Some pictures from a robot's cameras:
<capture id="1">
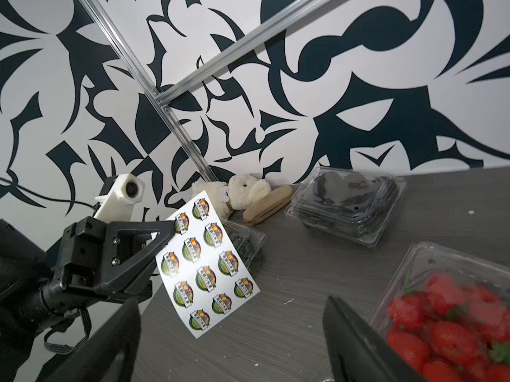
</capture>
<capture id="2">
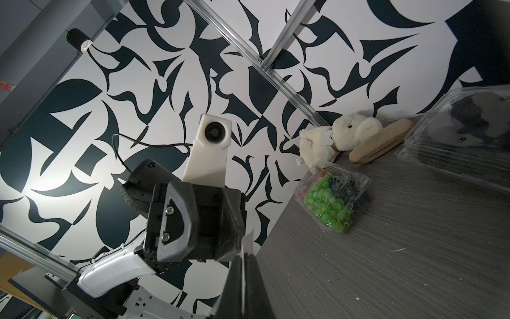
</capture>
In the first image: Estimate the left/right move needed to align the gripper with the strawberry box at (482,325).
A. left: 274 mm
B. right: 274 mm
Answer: B
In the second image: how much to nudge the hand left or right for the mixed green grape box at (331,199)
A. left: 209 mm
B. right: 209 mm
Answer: B
